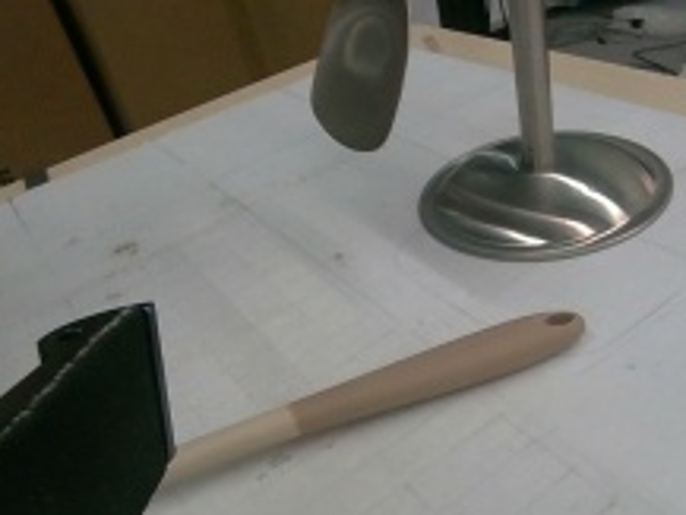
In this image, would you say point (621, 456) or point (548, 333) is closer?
point (621, 456)

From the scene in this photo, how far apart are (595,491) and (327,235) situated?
9.28 inches

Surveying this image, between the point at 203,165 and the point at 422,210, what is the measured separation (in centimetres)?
21.4

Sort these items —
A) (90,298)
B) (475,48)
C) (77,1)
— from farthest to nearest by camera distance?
1. (77,1)
2. (475,48)
3. (90,298)

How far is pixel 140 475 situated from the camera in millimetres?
76

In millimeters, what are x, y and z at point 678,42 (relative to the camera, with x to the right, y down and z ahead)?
(1113, -716, 2207)

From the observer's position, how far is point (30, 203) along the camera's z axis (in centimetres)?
56.8

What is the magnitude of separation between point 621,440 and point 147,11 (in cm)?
184.4

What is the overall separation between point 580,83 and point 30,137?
5.492 feet

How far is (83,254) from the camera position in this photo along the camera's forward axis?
47.6 centimetres

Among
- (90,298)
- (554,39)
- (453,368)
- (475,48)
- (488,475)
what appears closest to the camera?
(488,475)

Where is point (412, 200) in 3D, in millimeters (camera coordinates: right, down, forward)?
(44, -35, 429)

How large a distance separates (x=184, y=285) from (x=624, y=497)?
274 mm

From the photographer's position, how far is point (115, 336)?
0.074 meters

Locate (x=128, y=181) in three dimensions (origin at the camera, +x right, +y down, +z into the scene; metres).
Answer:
(-0.165, -0.058, 0.560)

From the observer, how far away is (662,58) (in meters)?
2.139

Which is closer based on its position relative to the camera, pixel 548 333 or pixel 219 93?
pixel 548 333

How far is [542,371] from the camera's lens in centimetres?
28.1

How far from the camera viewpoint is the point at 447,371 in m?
0.276

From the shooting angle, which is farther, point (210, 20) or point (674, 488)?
point (210, 20)

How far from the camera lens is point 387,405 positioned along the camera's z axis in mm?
277

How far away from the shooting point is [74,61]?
1.863 m

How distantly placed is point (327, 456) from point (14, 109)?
1824 millimetres
